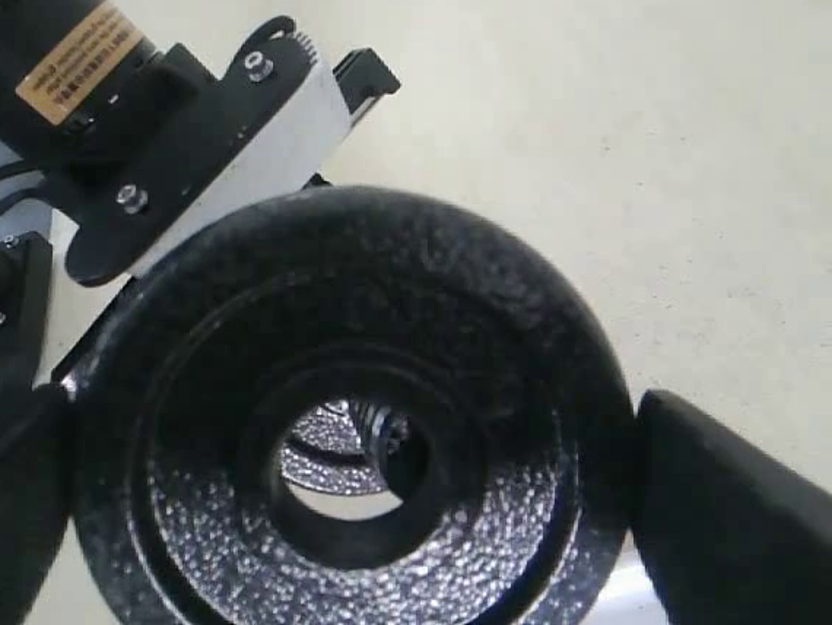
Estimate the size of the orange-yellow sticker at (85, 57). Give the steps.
Actual size ≈ 3.5 cm
Edges: (35, 108), (126, 18)
Size in pixels = sqrt((126 - 35)^2 + (108 - 18)^2) = 128 px
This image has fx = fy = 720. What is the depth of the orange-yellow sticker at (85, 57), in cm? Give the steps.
Distance = focal length * actual size / size in pixels = 720 * 3.5 / 128 = 19.7 cm
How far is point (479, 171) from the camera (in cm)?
51.9
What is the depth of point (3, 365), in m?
0.44
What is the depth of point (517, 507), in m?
0.10
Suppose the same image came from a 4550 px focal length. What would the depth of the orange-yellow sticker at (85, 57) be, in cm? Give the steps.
Distance = focal length * actual size / size in pixels = 4550 * 3.5 / 128 = 124.4 cm
